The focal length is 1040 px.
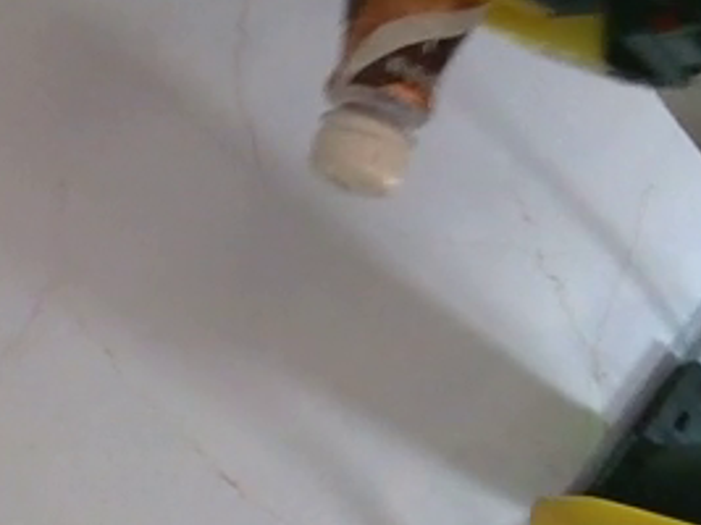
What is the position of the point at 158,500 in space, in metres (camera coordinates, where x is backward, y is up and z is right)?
(-0.415, -0.095, -0.077)

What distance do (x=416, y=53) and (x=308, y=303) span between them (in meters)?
0.153

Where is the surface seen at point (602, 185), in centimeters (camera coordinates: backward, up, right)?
(-65.2, 4.8, 14.9)

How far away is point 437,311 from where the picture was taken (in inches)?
21.19

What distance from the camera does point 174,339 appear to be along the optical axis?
44.2 cm

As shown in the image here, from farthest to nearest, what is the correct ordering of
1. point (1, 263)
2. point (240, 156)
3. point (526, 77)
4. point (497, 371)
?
point (526, 77) → point (497, 371) → point (240, 156) → point (1, 263)

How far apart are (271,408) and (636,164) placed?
1.078ft

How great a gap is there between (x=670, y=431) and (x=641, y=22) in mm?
332

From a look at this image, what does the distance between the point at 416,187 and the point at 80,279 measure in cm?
20.4

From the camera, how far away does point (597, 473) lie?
22.26 inches

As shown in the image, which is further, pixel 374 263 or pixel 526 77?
pixel 526 77

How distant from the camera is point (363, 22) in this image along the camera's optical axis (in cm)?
37.5

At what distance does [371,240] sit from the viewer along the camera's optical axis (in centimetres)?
52.7

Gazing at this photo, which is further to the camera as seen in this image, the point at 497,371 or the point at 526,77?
the point at 526,77

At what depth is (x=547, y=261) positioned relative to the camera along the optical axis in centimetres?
60.0

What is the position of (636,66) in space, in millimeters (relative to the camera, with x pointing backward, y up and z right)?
(-361, 66, 95)

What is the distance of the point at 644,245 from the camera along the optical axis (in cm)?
65.5

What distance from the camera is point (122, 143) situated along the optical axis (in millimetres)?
458

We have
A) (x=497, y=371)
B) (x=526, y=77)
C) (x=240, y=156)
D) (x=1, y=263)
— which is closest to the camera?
(x=1, y=263)

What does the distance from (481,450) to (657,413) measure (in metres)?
0.125

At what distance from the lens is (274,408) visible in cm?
46.2

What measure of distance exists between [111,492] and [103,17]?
0.722ft

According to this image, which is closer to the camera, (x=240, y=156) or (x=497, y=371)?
(x=240, y=156)
